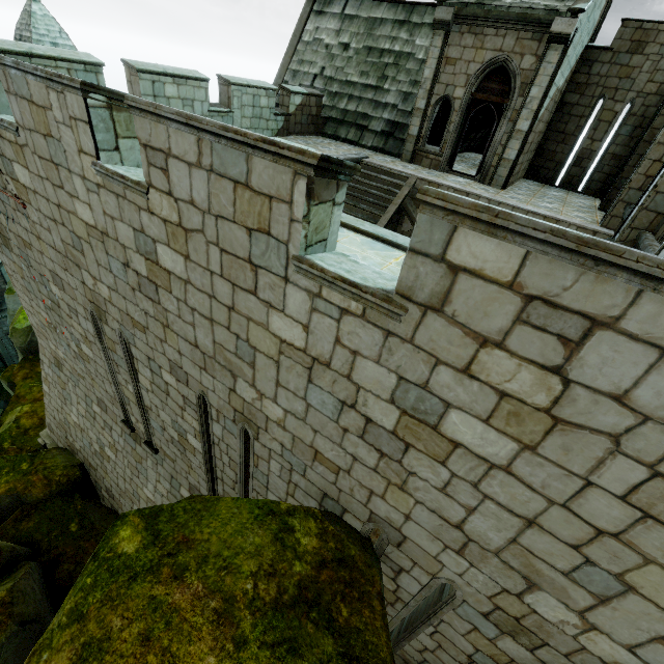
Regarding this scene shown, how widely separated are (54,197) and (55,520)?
10.1 metres

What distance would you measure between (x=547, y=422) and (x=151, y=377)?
629 cm

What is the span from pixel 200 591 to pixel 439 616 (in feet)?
10.3

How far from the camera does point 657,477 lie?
2.07 metres

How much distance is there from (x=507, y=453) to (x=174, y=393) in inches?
213

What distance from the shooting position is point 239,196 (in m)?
3.04

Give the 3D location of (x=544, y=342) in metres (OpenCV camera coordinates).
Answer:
(1.35, 0.07, 2.11)

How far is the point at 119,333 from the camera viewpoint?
20.4 feet

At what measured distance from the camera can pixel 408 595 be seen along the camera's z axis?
4.42m

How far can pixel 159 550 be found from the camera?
10.1 ft

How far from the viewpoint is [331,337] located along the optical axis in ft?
10.4

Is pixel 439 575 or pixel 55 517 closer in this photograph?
pixel 439 575

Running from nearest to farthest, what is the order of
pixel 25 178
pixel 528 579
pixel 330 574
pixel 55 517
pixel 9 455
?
pixel 528 579, pixel 330 574, pixel 25 178, pixel 55 517, pixel 9 455

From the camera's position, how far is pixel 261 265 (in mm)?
3266

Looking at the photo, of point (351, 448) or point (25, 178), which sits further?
point (25, 178)

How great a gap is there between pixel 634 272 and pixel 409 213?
11.2 meters

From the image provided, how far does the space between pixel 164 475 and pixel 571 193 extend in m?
18.8

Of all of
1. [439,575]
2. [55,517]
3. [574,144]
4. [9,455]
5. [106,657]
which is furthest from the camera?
[574,144]

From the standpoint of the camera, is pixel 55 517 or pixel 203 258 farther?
pixel 55 517

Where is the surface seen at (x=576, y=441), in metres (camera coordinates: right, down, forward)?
(1.66, 0.75, 2.26)

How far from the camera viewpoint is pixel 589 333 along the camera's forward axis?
1.95m

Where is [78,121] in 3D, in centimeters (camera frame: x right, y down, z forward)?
(-304, -252, 398)

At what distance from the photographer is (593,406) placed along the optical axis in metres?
2.10
